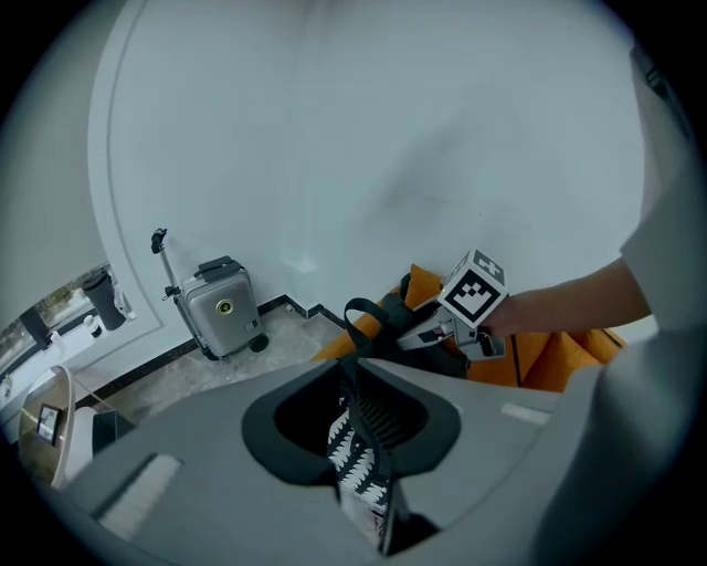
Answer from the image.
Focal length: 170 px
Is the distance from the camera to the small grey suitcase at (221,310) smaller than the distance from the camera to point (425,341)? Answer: No.
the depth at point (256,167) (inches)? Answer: 30.5
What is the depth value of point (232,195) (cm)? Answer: 74.7
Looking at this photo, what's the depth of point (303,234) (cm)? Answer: 114.8
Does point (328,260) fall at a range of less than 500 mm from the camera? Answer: No.
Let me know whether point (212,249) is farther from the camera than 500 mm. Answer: Yes.
